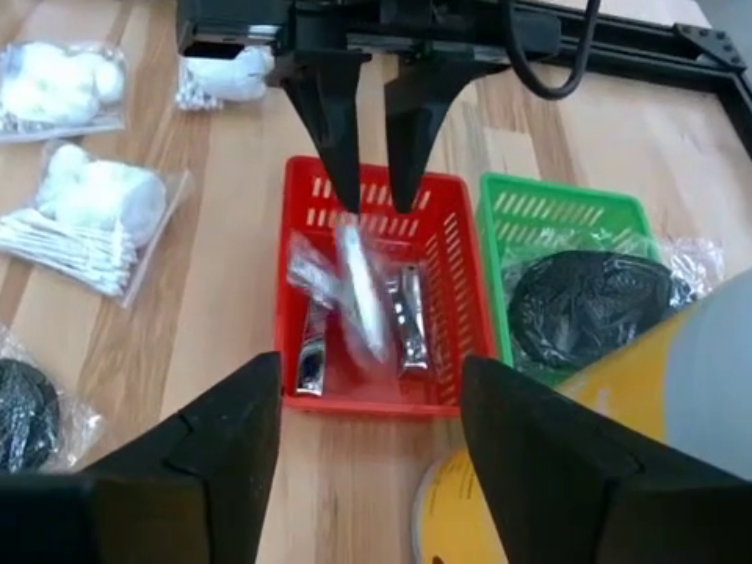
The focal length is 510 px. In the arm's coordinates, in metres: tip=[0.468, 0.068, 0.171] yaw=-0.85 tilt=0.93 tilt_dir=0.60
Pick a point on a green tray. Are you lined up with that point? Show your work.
Green tray: pixel (527, 206)
Spot straight below the gripper: (288, 505)
Offset right in the picture ~ 0.148 m
Offset up in the picture ~ 0.184 m
Picture right, in the arm's axes = (cos(yaw), sin(yaw)) = (cos(-0.85), sin(-0.85)) = (0.660, -0.751)
Picture up, in the arm's axes = (-sin(yaw), cos(yaw)) = (0.751, 0.660)
Move = offset right * picture right + offset up * picture up = 0.148 * (0.660, -0.751) + 0.184 * (0.751, 0.660) = (0.236, 0.010) m
Target = tip + move = (0.468, 0.068) + (0.236, 0.010) = (0.704, 0.078) m
Distance to move = sqrt(0.236**2 + 0.010**2) = 0.236 m
Lined up (within 0.02 m)? 0.236 >= 0.02, so no
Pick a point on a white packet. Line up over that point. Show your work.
White packet: pixel (60, 80)
Spot straight below the gripper: (288, 505)
Offset right in the picture ~ -0.176 m
Offset up in the picture ~ 0.265 m
Picture right, in the arm's axes = (cos(yaw), sin(yaw)) = (cos(-0.85), sin(-0.85)) = (0.660, -0.751)
Picture up, in the arm's axes = (-sin(yaw), cos(yaw)) = (0.751, 0.660)
Move = offset right * picture right + offset up * picture up = -0.176 * (0.660, -0.751) + 0.265 * (0.751, 0.660) = (0.083, 0.307) m
Target = tip + move = (0.468, 0.068) + (0.083, 0.307) = (0.551, 0.375) m
Distance to move = sqrt(0.083**2 + 0.307**2) = 0.318 m
Lined up before the move (within 0.02 m)? 0.318 >= 0.02, so no
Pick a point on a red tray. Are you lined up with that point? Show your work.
Red tray: pixel (425, 237)
Spot straight below the gripper: (288, 505)
Offset right in the picture ~ 0.084 m
Offset up in the picture ~ 0.170 m
Picture right, in the arm's axes = (cos(yaw), sin(yaw)) = (cos(-0.85), sin(-0.85)) = (0.660, -0.751)
Picture up, in the arm's axes = (-sin(yaw), cos(yaw)) = (0.751, 0.660)
Move = offset right * picture right + offset up * picture up = 0.084 * (0.660, -0.751) + 0.170 * (0.751, 0.660) = (0.183, 0.049) m
Target = tip + move = (0.468, 0.068) + (0.183, 0.049) = (0.651, 0.117) m
Distance to move = sqrt(0.183**2 + 0.049**2) = 0.189 m
Lined up (within 0.02 m)? 0.189 >= 0.02, so no
